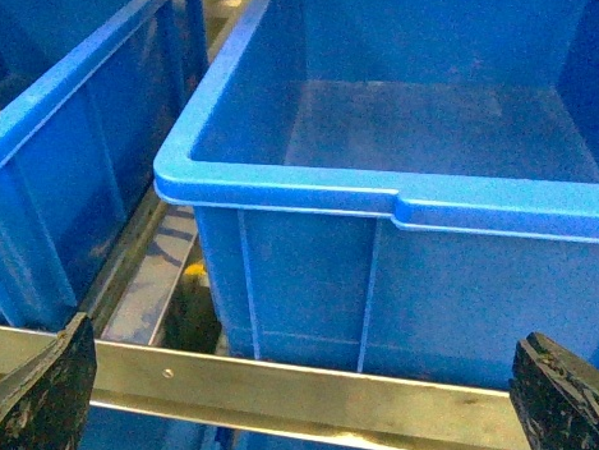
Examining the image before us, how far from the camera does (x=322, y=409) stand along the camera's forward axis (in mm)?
334

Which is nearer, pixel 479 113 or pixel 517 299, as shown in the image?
pixel 517 299

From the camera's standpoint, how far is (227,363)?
1.027 ft

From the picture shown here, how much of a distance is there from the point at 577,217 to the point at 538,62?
52.9cm

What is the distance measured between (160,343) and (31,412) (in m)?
0.284

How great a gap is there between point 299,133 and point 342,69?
15.0 centimetres

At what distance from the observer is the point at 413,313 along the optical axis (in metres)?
0.285

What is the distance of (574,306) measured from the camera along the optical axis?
0.260 metres

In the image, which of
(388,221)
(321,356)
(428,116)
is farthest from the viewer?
(428,116)

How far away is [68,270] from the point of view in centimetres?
36.3

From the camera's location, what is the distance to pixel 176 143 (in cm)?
26.1

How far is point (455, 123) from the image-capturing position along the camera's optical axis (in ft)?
2.029

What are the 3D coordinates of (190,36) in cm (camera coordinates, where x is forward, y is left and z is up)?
(58.5, 12.6, 21.9)

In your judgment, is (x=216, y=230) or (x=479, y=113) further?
(x=479, y=113)

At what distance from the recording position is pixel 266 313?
0.307 meters

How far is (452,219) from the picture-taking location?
215 mm

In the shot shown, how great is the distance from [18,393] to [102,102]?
355mm

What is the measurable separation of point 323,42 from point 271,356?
0.479 meters

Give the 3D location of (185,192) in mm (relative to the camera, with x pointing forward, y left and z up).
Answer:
(235, 53, 15)

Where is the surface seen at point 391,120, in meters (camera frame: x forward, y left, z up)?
(0.628, -0.110, 0.126)

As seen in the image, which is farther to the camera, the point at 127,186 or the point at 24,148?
the point at 127,186

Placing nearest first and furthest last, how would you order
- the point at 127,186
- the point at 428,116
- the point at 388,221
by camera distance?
the point at 388,221 → the point at 127,186 → the point at 428,116

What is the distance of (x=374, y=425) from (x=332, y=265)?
13.5 cm
